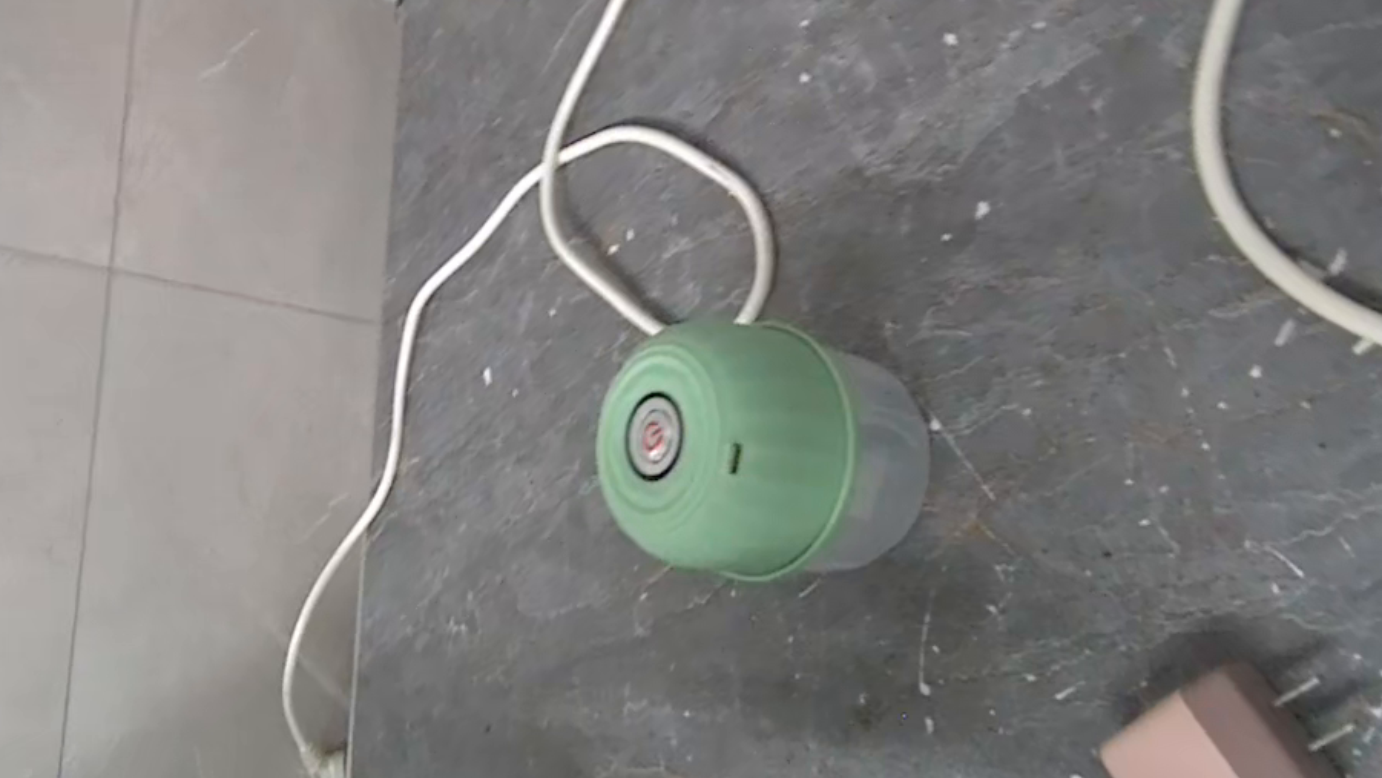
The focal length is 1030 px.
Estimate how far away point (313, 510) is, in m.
0.825
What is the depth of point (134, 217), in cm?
74.6
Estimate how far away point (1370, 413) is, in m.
0.292
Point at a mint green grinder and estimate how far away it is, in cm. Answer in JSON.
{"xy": [763, 447], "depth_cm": 33.4}
